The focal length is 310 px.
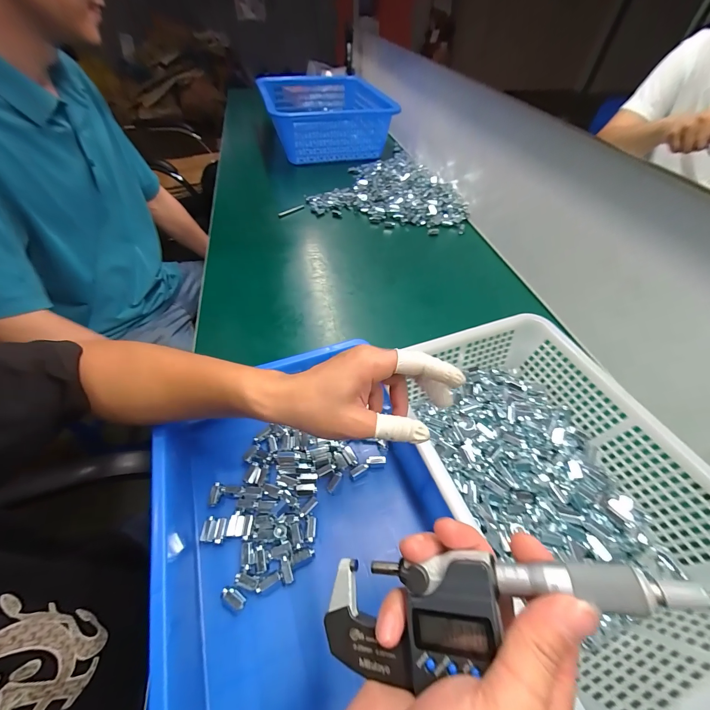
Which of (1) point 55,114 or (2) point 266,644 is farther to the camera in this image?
(1) point 55,114

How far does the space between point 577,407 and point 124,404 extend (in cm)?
46.8

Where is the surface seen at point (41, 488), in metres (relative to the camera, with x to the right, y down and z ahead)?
(-0.441, 0.188, 0.433)

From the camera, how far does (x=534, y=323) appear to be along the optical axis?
37.8cm

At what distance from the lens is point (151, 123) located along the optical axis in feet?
4.985

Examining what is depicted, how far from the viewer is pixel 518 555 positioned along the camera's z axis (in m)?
0.149

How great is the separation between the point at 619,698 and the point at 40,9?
90.2cm

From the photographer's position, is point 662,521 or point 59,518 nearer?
point 662,521

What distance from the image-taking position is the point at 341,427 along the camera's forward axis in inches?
8.93

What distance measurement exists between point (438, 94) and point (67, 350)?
0.994m

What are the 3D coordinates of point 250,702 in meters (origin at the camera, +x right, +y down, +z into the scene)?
(-0.078, 0.261, 0.231)

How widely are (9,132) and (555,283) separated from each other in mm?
820

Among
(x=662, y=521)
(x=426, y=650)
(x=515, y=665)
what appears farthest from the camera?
(x=662, y=521)

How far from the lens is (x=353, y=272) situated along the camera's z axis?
0.579 metres

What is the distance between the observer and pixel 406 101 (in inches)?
35.88

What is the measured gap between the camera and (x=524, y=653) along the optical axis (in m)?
0.119

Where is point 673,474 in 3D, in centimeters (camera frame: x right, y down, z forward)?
(29.9, 11.2, 28.8)

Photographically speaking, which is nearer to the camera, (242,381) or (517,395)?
(242,381)

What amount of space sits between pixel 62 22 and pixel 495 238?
2.421 feet

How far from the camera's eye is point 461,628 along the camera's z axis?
140mm

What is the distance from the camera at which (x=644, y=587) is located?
12.4 centimetres

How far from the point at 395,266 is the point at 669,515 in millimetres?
480

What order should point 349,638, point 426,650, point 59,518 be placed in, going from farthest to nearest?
point 59,518
point 349,638
point 426,650
